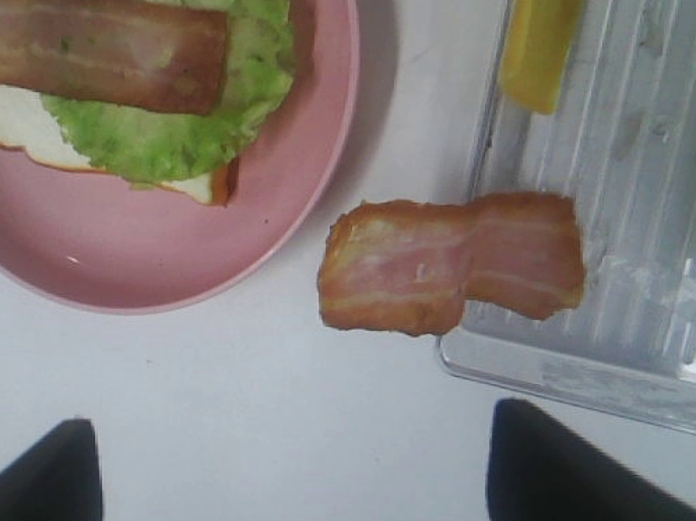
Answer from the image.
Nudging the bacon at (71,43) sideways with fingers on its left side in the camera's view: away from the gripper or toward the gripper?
toward the gripper
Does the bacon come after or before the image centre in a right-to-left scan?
after
